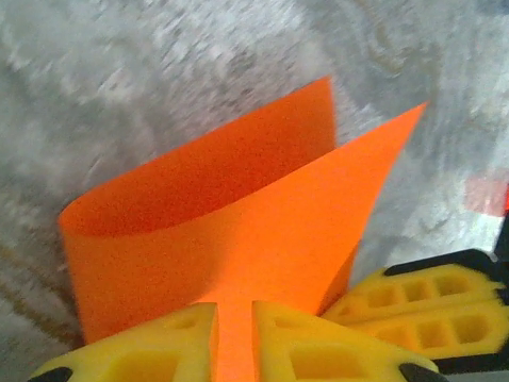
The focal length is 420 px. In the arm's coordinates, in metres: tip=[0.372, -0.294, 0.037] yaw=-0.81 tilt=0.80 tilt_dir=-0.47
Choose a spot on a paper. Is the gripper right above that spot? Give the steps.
Paper: pixel (232, 198)
Spot straight below the gripper: (186, 296)
Offset right in the picture ≈ 0.016 m
Offset up in the picture ≈ 0.022 m
Picture right, in the arm's axes = (cos(yaw), sin(yaw)) = (cos(-0.81), sin(-0.81)) = (0.689, -0.724)
Picture up, in the arm's axes = (-sin(yaw), cos(yaw)) = (0.724, 0.689)
Move = offset right × picture right + offset up × picture up = 0.016 × (0.689, -0.724) + 0.022 × (0.724, 0.689) = (0.027, 0.004) m
Goal = tip + move = (0.372, -0.294) + (0.027, 0.004) = (0.399, -0.290) m
Length of the move = √(0.027² + 0.004²) = 0.027 m
Lined up (within 0.02 m)? 0.027 ≥ 0.02, so no
